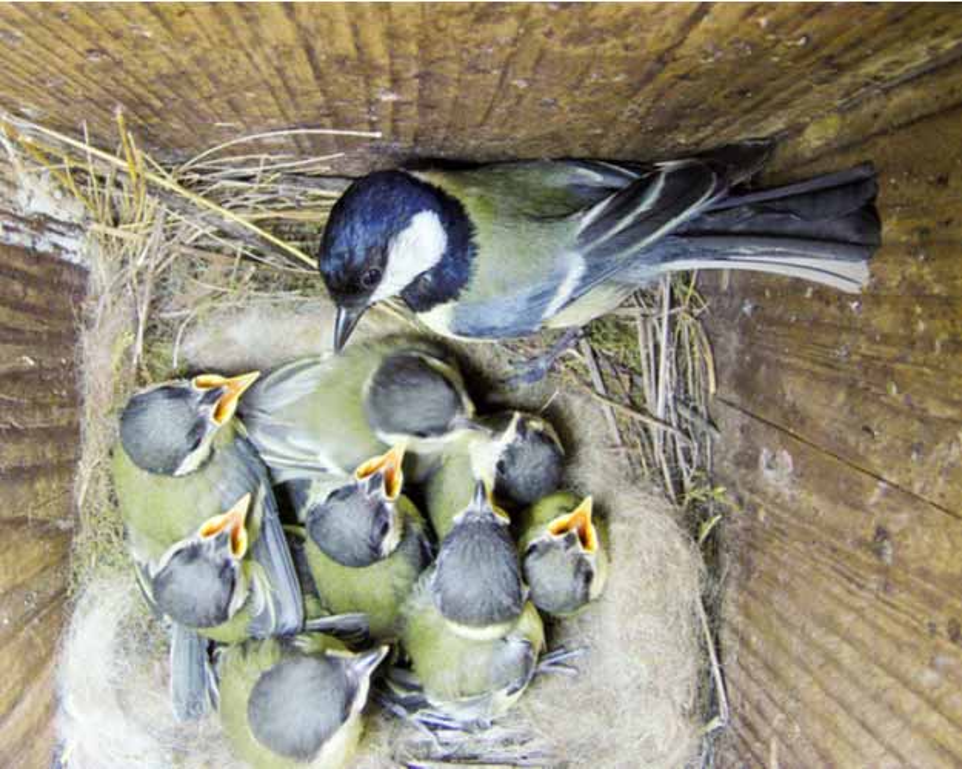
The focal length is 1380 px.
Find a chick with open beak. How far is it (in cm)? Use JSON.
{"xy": [364, 540], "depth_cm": 33.8}
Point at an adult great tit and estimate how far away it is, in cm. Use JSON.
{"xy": [581, 237], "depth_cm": 31.7}
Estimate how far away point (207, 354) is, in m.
0.36
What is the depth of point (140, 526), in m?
0.34
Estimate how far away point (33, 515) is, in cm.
30.7
